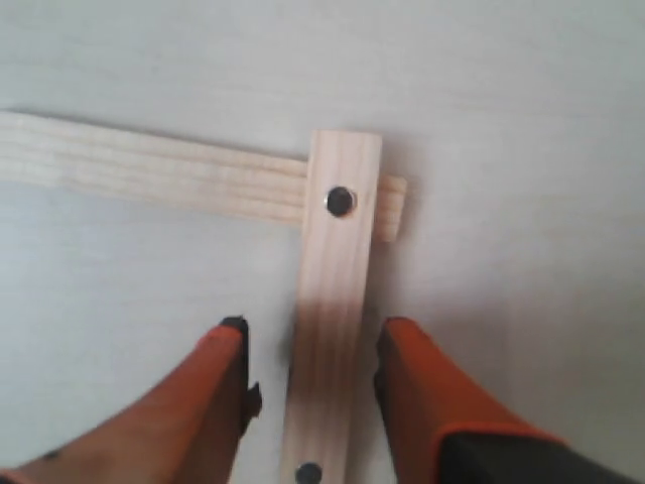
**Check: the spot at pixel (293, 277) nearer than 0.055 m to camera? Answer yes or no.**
No

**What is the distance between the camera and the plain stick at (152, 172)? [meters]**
Maybe 0.121 m.

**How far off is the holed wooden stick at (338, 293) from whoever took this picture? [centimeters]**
Estimated at 12.3 cm.

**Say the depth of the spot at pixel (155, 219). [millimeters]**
Roughly 130 mm.

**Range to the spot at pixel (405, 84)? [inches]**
Estimated at 5.3 in.

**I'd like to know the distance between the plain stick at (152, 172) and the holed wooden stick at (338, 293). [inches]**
About 2.1 in, straight-line.

